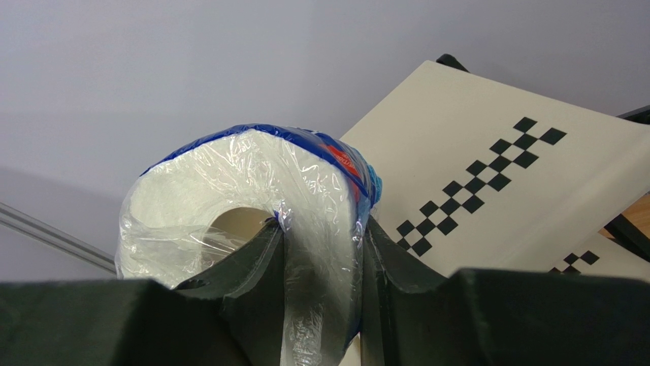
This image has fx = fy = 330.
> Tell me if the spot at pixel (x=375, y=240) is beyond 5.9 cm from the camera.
Yes.
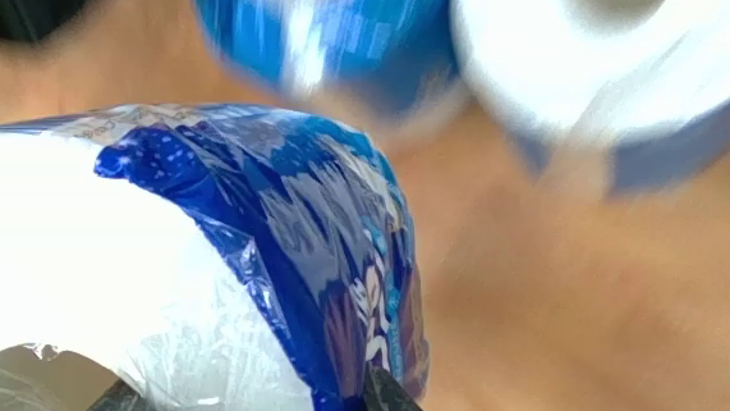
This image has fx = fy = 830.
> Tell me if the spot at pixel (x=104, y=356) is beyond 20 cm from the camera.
No.
